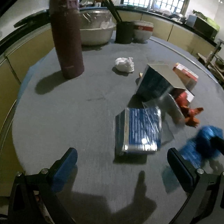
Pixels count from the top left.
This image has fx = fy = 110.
| farthest of the blue foil packet at (140, 131) and the grey table at (61, 112) | The grey table. |
| camera-nearest of the surface at (160, 203) and the round table at (56, 121) | The surface at (160, 203). |
| range the surface at (146, 193) to the grey table at (61, 112) | 21.3 cm. |
| the surface at (137, 65) camera depth | 29.4 cm. |
| less depth (the surface at (141, 64) vs the surface at (80, 87)) | The surface at (80, 87). |
| the surface at (167, 167) z-depth | 14.6 cm. |
